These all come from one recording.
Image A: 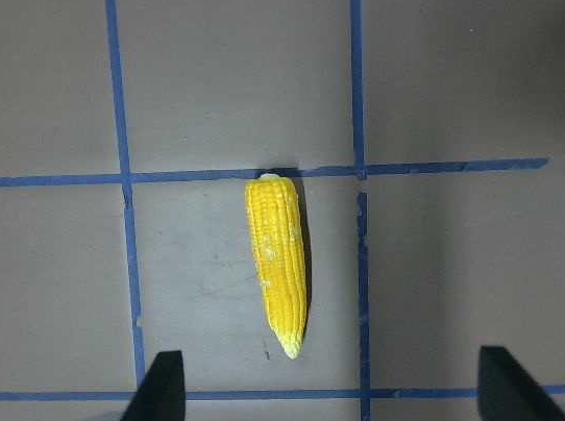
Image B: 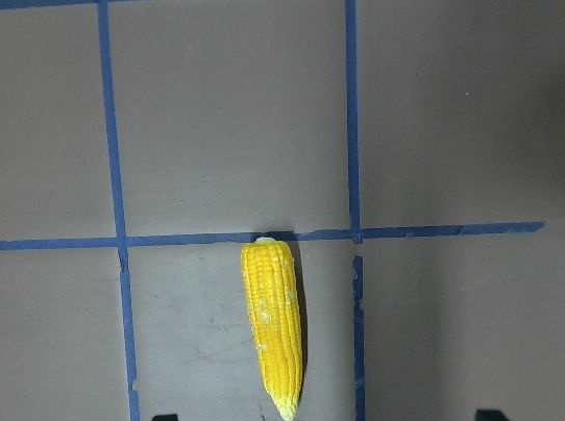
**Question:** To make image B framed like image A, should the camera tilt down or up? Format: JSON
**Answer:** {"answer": "down"}

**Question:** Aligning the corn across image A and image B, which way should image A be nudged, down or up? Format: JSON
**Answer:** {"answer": "down"}

